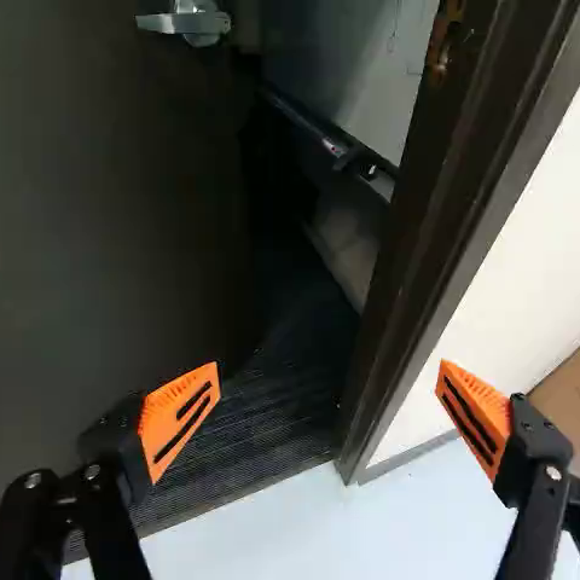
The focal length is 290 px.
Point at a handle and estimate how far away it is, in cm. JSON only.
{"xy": [193, 21], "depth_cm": 44.1}
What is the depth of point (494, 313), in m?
0.44
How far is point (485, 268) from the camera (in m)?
0.34
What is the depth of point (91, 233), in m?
0.53
